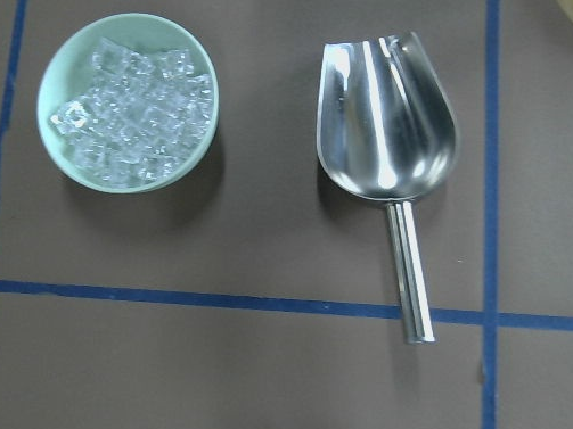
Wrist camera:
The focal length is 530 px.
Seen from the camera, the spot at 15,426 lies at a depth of 40.5 centimetres.
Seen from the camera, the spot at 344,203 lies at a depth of 40.9 centimetres.
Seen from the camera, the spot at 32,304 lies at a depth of 42.0 centimetres.
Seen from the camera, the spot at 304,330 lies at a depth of 39.6 centimetres.
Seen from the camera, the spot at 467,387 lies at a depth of 37.8 centimetres.
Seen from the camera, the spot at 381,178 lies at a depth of 38.5 centimetres.
